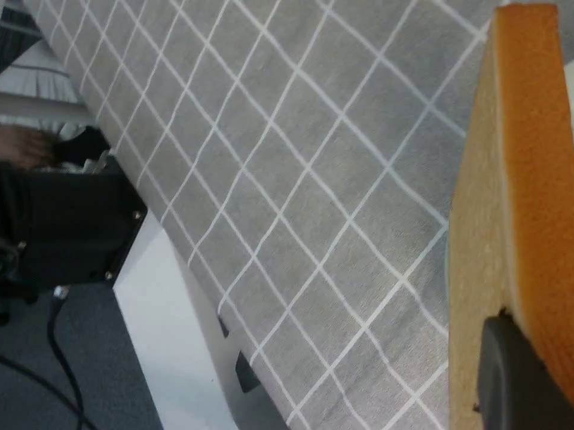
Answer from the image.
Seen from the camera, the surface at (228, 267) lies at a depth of 40.1 centimetres.
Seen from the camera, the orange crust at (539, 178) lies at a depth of 11.4 centimetres.
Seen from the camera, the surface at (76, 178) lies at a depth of 47.8 centimetres.
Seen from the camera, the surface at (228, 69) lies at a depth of 40.6 centimetres.
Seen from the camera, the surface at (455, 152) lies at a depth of 27.1 centimetres.
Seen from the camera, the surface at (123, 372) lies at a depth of 177.1 centimetres.
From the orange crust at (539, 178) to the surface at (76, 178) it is 43.3 centimetres.
